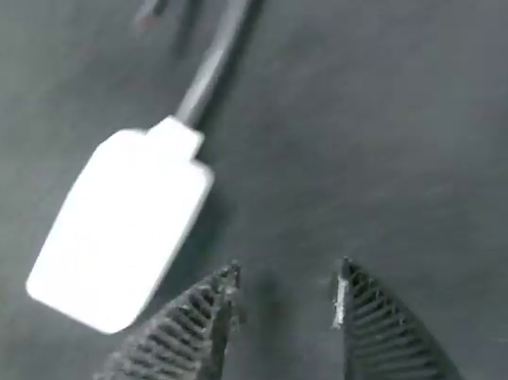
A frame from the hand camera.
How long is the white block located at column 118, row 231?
2.5 inches

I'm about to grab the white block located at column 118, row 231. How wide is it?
1.3 inches

